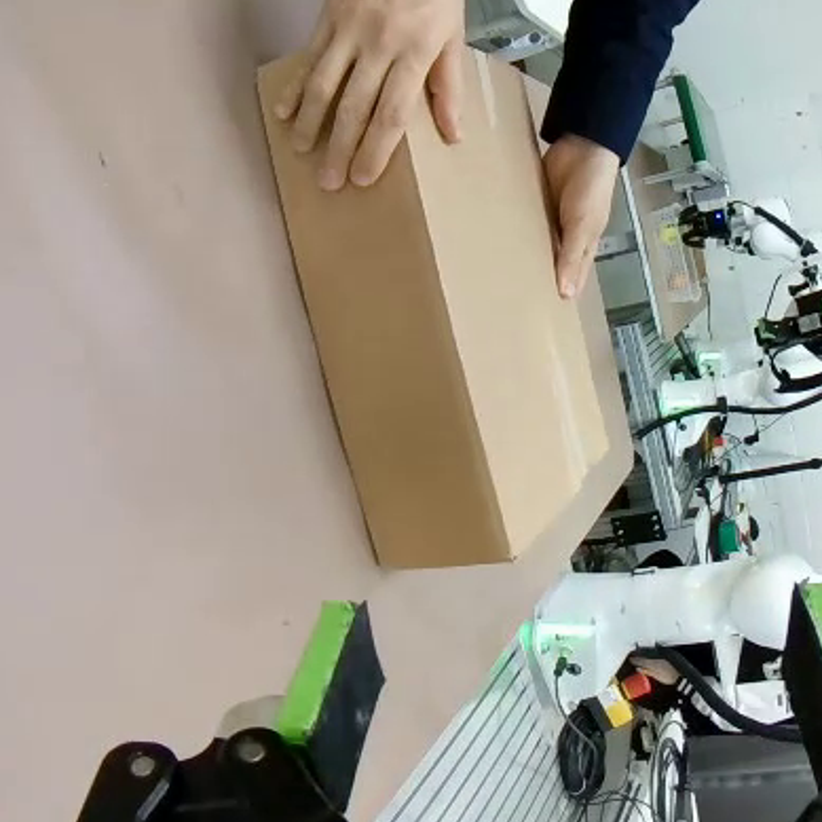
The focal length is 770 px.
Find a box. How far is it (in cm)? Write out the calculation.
Location: (451, 343)
Edge pixels: (408, 128), (487, 560)
Apparent size = √((487 − 408)² + (560 − 128)²) = 439 px
Real size ≈ 27.2 cm
Depth = focal length × real size ÷ apparent size = 770 × 27.2 ÷ 439 = 47.7 cm
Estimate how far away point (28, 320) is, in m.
0.289
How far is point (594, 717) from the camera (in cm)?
114.8
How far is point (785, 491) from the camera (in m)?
3.445
